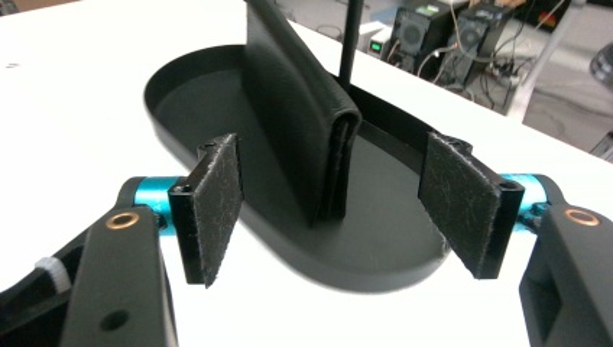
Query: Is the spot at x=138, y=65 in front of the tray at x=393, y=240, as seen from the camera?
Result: No
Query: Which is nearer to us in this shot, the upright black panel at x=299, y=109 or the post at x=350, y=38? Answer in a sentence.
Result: Of the upright black panel at x=299, y=109 and the post at x=350, y=38, the camera is closer to the upright black panel.
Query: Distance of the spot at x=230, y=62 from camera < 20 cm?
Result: No
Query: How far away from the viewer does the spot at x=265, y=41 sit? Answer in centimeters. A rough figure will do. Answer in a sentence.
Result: The z-distance from the camera to the spot at x=265, y=41 is 23 cm.
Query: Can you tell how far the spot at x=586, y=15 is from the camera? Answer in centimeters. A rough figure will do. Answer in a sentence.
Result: Relative to the camera, the spot at x=586, y=15 sits at a depth of 133 cm.
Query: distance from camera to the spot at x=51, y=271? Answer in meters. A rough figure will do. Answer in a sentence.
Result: The camera sees the spot at x=51, y=271 at a depth of 0.07 m.
